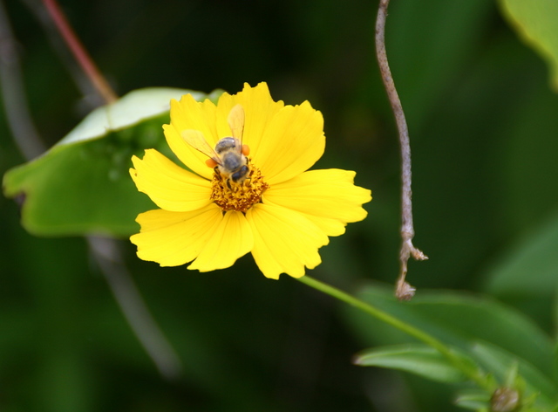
> how far away is the green leaf at pixel (94, 168) from the camera in this shot
[centimetres] Leave out the unit.
21.9
> does the slender leaf at pixel (456, 323) sit closer to the lens than the yellow flower does
nope
> Would the yellow petal at pixel (323, 198) be farther from the viewpoint than pixel (152, 12)?
nope
> Say the depth of the flower center disc. [centimetres] Leave out the unit.
19.3
> What distance separates the green stem at pixel (401, 327) from the green leaf at pixel (94, 168), in centimetres? Leave out the unit.
7.8
> What's the distance between the yellow petal at pixel (323, 198) and the slender leaf at pixel (456, 323), in centimetres? Leave out the unit.
6.2
> What depth does the camera see pixel (487, 134) at, in centimetres? Leave out the unit.
30.1
> If you stretched a string from the yellow flower at pixel (248, 200) straight to the flower center disc at pixel (238, 190), how long would it be, in centimetres? Leave out the unit.
0.3
